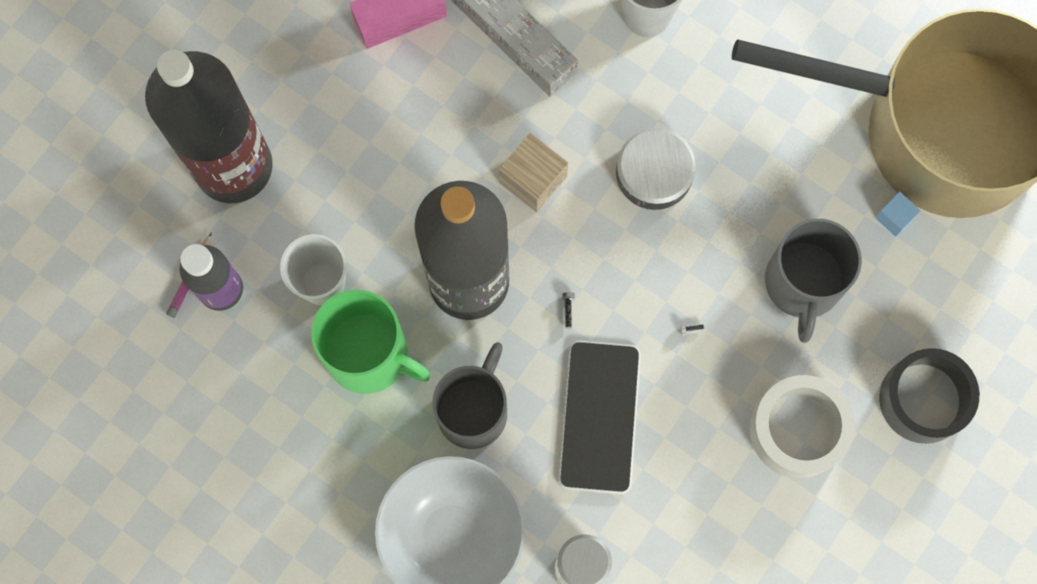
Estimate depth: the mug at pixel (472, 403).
Approximately 5.7 feet

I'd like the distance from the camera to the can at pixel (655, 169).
Approximately 5.7 feet

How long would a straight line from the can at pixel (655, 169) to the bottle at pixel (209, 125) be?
Approximately 1.6 feet

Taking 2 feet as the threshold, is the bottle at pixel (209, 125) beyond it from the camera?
Yes

